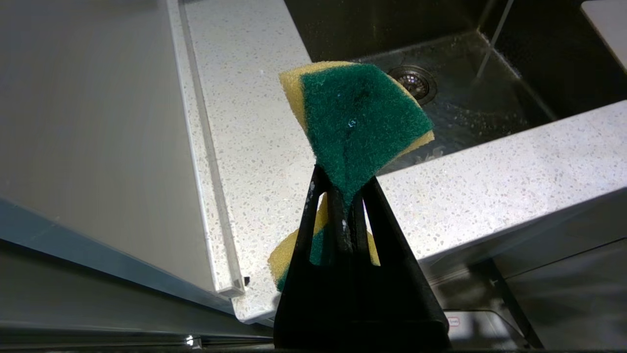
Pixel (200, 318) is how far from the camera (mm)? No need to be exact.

Roughly 296 mm.

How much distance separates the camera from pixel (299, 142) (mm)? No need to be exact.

353 mm.

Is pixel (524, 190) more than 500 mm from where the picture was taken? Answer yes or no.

no

